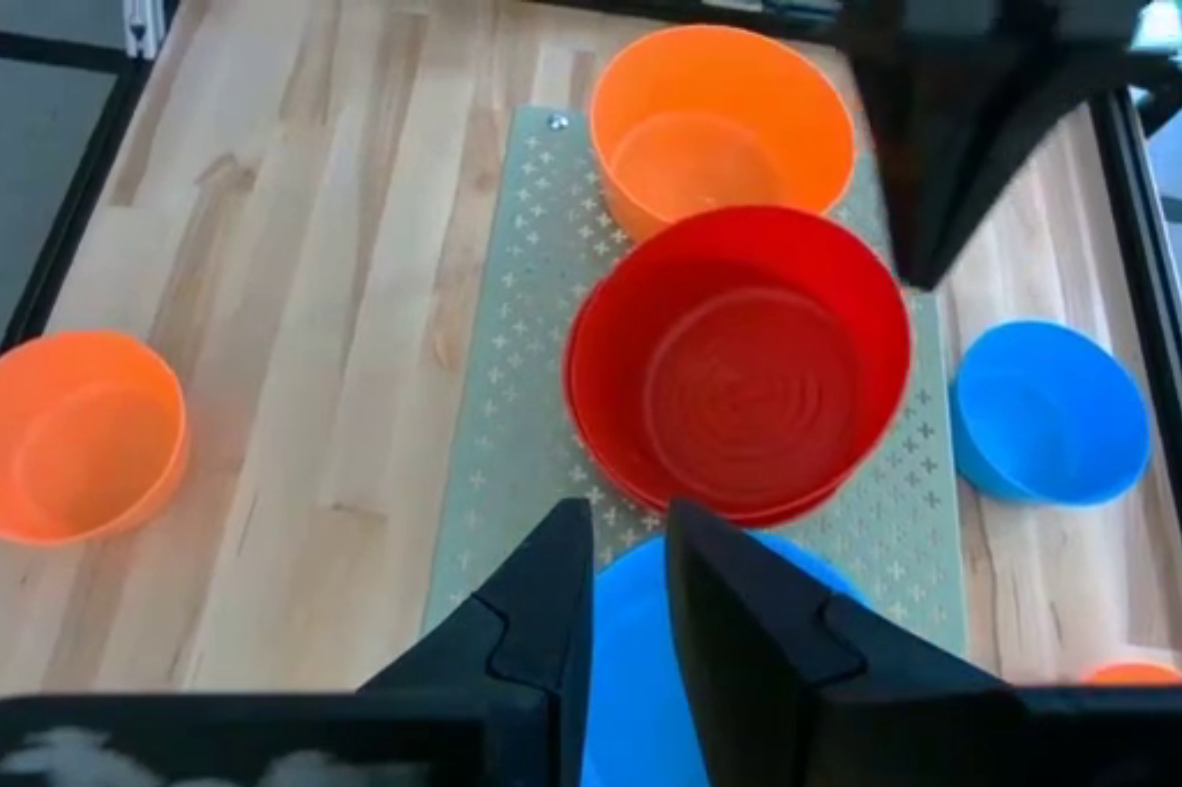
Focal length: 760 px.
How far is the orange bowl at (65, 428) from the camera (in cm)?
41.6
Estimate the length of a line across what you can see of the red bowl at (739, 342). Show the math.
Physical span ≈ 12.8 cm
Opposite edges: (618, 486), (861, 243)
Apparent span = √((861 − 618)² + (486 − 243)²) = 344 px
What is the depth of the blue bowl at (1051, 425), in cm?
48.1
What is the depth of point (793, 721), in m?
0.063
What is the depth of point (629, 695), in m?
0.266
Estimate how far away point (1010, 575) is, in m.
0.455
